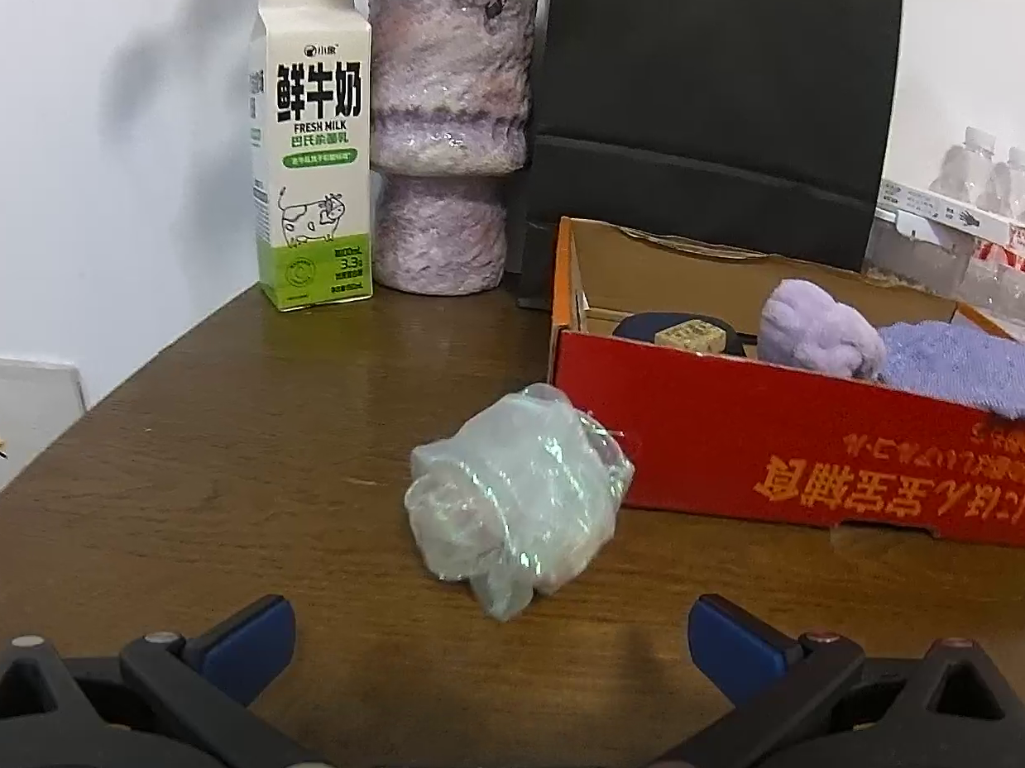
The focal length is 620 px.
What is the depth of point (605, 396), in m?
0.213
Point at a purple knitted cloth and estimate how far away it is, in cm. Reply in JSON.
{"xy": [961, 364], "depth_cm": 24.7}
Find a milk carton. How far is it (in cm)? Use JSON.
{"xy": [309, 66], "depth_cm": 32.7}
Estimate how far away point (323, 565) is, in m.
0.204
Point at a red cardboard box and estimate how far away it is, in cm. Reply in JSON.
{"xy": [723, 436], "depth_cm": 21.6}
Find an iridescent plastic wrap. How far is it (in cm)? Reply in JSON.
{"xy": [511, 503], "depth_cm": 16.6}
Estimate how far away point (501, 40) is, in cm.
34.9
